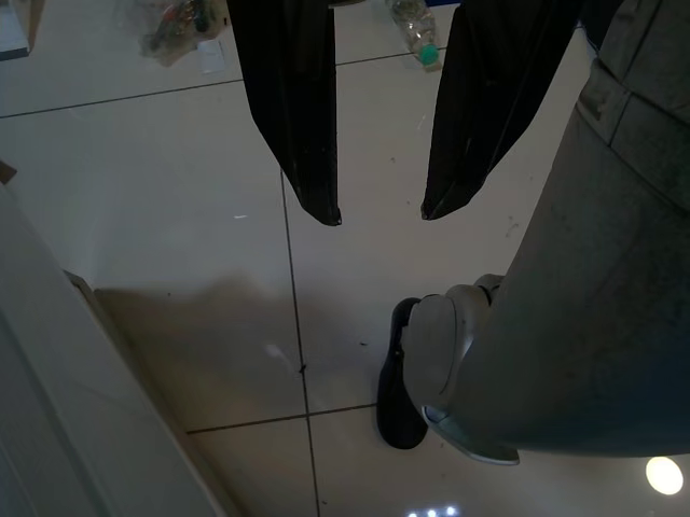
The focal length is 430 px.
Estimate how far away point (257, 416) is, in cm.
57.4
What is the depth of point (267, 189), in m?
0.658
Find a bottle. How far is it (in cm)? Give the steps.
Position in the image: (415, 27)
Edge pixels: (403, 39), (435, 23)
Size in pixels = sqrt((435 - 403)^2 + (39 - 23)^2) = 36 px
True size: about 5.7 cm
Distance = focal length * true size / size in pixels = 430 * 5.7 / 36 = 68.1 cm
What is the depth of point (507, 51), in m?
0.069
